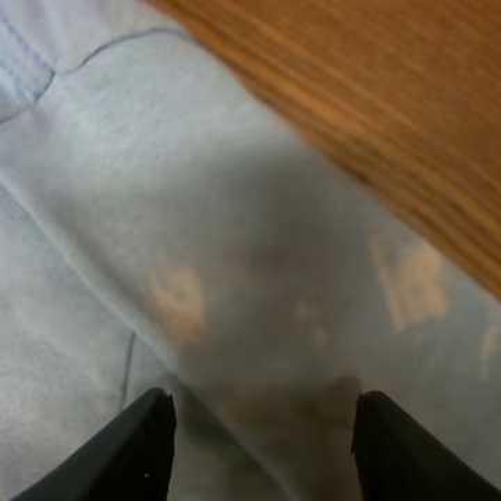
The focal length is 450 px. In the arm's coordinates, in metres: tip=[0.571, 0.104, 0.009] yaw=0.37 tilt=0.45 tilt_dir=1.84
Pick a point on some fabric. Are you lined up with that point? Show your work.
Fabric: at (117, 242)
Spot straight below the gripper: (260, 395)
Error right in the picture ≈ -0.034 m
Error up in the picture ≈ 0.037 m
Picture right, in the arm's axes = (cos(yaw), sin(yaw)) = (cos(0.37), sin(0.37)) = (0.932, 0.362)
Picture up, in the arm's axes = (-sin(yaw), cos(yaw)) = (-0.362, 0.932)
Move = error right × picture right + error up × picture up = -0.034 × (0.932, 0.362) + 0.037 × (-0.362, 0.932) = (-0.045, 0.022) m
Goal = tip + move = (0.571, 0.104) + (-0.045, 0.022) = (0.526, 0.126) m
Distance to move = √((-0.045)² + 0.022²) = 0.050 m
Lined up (within 0.02 m)? 0.050 ≥ 0.02, so no
